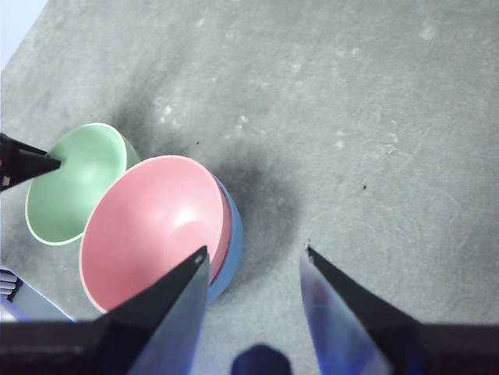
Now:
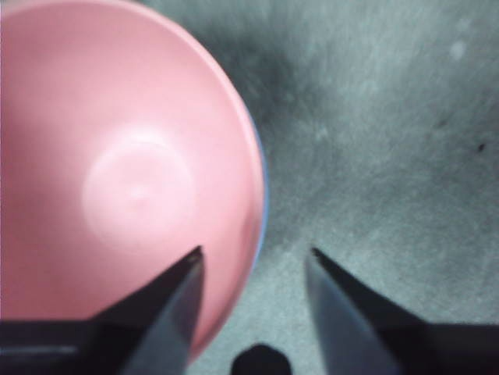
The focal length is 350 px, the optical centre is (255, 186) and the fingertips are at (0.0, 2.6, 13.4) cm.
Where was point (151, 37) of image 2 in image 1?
[186, 169]
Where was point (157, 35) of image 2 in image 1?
[188, 166]
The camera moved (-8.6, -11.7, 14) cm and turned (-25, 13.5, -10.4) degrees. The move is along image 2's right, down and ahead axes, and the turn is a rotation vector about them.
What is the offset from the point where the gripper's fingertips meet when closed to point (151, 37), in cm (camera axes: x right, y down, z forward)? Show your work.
In image 1: (186, 169)
Lens distortion: small
Without the rotation = (186, 169) rotated by (25, -13.5, 10.4) degrees = (98, -32)
Shift in y = -32 - 37 = -69 px
Pixels from centre = -32 - 186 = -218 px
Depth = (focal length · move down - pixels from centre · move ahead) / shift = (350 · (-11.7) - (-218) · 14) / (-69) = (-4095 - (-3052)) / (-69) = -1043 / (-69) = 15.1 cm
Right of the camera = (x - centre x) · depth / focal length = (151 - 255) · 15.1 / 350 = -4.5 cm
Down from the camera = (y - centre y) · depth / focal length = (37 - 186) · 15.1 / 350 = -6.4 cm
From the fingertips = (right, down, depth) - fingertips = (-4.5, -6.4, 15.1) - (0.0, 2.6, 13.4) = (-4.5, -9.0, 1.7) cm
Between the fingers? no
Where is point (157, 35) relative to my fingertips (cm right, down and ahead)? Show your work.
In image 1: (188, 166)
Lens distortion: small
Without the rotation = (188, 166) rotated by (25, -13.5, 10.4) degrees = (100, -36)
Shift in y = -36 - 35 = -71 px
Pixels from centre = -36 - 186 = -222 px
Depth = (focal length · move down - pixels from centre · move ahead) / shift = (350 · (-11.7) - (-222) · 14) / (-71) = (-4095 - (-3108)) / (-71) = -987 / (-71) = 13.9 cm
Right of the camera = (x - centre x) · depth / focal length = (157 - 255) · 13.9 / 350 = -3.9 cm
Down from the camera = (y - centre y) · depth / focal length = (35 - 186) · 13.9 / 350 = -6.0 cm
From the fingertips = (right, down, depth) - fingertips = (-3.9, -6.0, 13.9) - (0.0, 2.6, 13.4) = (-3.9, -8.6, 0.5) cm
Between the fingers? no
